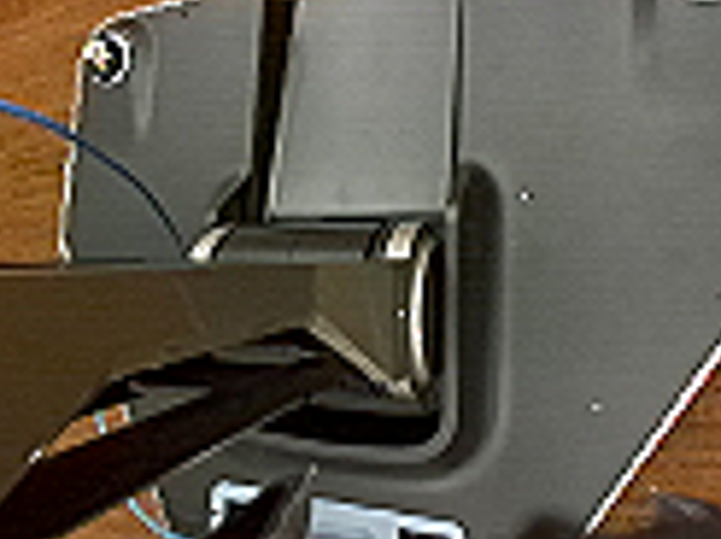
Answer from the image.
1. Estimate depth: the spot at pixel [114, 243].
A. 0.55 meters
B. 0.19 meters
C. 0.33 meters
A. 0.55 meters
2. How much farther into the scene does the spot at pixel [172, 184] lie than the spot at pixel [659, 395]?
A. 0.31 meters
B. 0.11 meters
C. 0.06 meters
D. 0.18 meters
D. 0.18 meters
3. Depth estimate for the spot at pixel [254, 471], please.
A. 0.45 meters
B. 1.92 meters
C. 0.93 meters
A. 0.45 meters
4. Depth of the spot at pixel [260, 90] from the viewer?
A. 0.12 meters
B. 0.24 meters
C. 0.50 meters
C. 0.50 meters
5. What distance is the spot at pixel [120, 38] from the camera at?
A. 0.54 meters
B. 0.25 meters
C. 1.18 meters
A. 0.54 meters
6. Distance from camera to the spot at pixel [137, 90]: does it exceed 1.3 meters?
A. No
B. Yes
A. No
